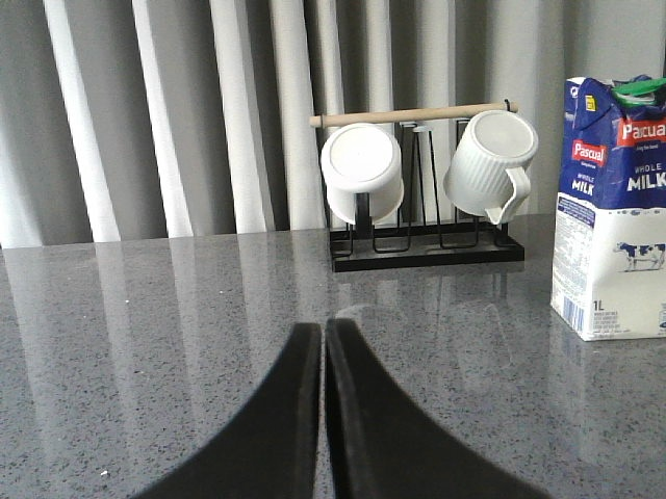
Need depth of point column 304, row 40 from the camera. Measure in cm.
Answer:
Roughly 71.8 cm.
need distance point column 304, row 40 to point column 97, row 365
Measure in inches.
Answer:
Roughly 19.7 in.
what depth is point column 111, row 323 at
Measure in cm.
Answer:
Roughly 50.6 cm.
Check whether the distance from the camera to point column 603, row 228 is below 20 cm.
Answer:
No.
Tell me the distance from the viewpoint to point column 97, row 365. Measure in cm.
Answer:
Roughly 43.0 cm.
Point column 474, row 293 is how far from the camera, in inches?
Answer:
Roughly 20.4 in.
